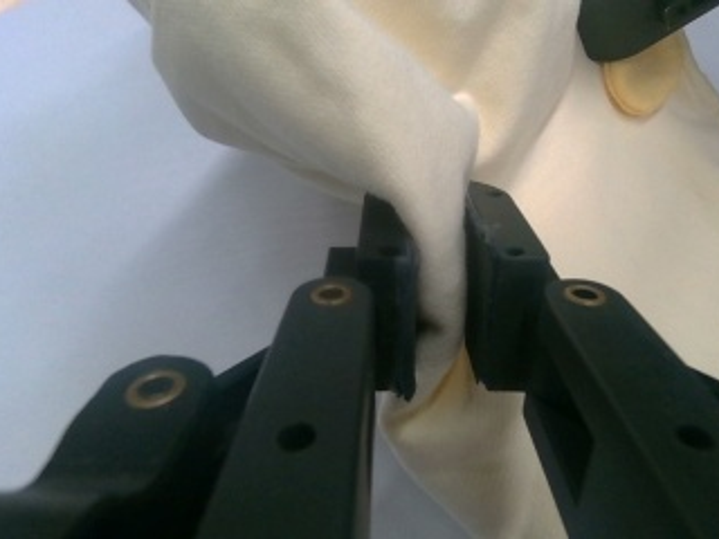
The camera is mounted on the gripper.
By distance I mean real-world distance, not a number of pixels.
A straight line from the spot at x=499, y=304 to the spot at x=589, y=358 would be 1.0 inches long.
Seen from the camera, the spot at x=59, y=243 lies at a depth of 6.4 inches.
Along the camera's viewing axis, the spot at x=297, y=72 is 3.3 inches out.
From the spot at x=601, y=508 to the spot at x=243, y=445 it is 1.7 inches.
